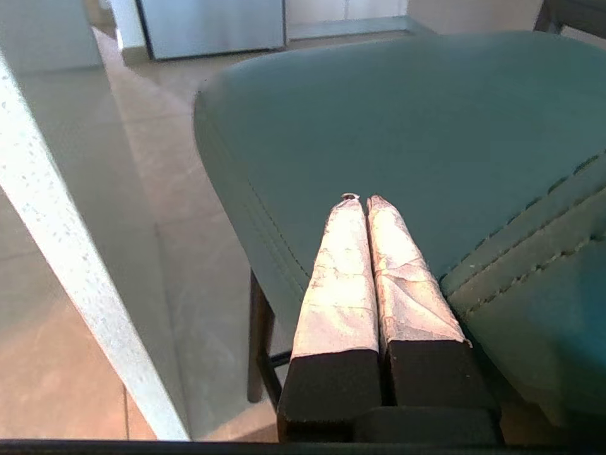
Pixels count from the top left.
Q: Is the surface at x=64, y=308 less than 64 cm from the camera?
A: nope
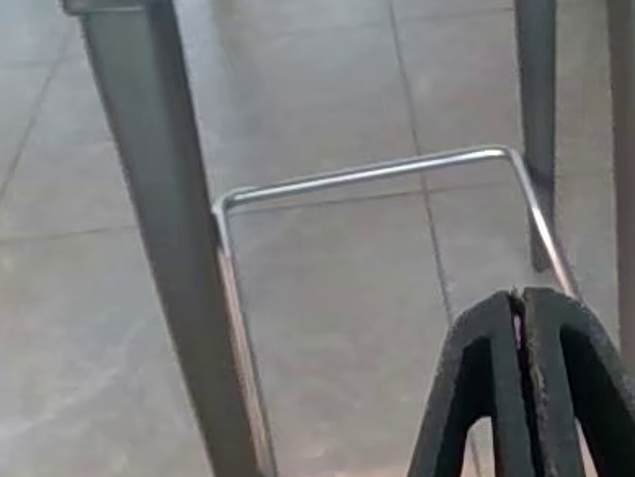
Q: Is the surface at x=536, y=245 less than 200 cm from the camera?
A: yep
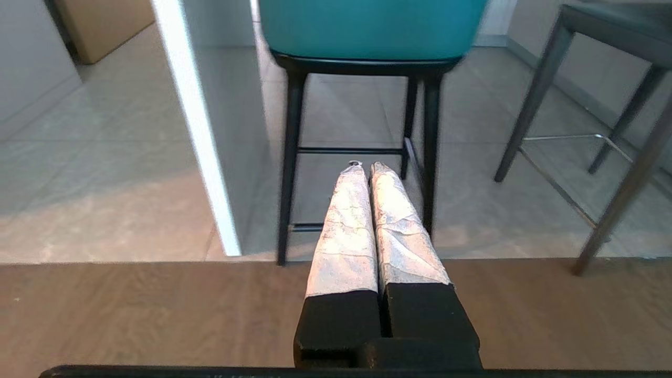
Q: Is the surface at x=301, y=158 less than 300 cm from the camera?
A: yep
